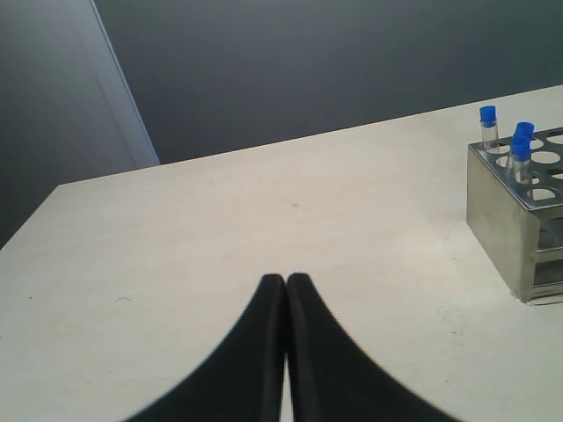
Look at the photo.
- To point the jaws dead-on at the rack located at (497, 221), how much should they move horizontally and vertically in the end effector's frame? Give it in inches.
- It's 7.1 inches right and 3.1 inches down in the gripper's frame.
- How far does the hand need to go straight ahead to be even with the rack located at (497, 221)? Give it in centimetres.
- Roughly 23.2 centimetres ahead of the tips.
